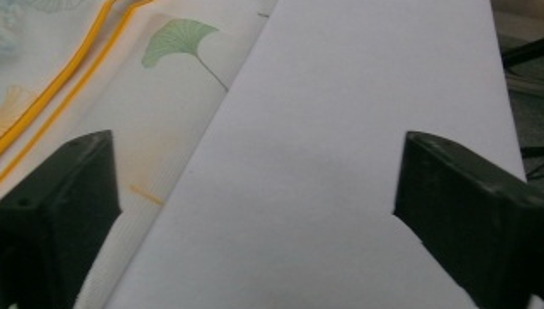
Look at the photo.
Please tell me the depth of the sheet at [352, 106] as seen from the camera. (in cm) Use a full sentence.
The depth of the sheet at [352, 106] is 20.8 centimetres.
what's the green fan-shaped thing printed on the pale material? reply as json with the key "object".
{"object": "ginkgo leaf"}
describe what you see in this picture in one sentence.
two dark gripper fingers are over a plain white surface, next to a pale translucent material with yellow-orange trim and a green leaf print.
